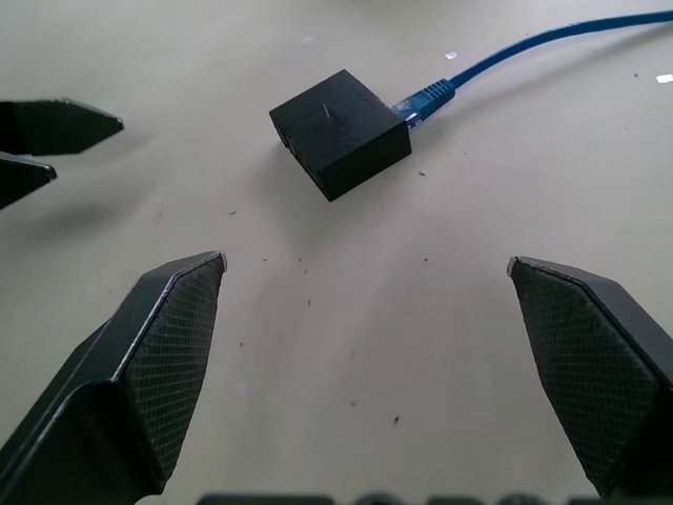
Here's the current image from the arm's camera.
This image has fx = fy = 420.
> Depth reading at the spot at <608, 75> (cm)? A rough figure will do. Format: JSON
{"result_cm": 16}
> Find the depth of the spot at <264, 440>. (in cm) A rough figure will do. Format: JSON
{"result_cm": 12}
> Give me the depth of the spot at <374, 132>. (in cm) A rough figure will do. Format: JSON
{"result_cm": 16}
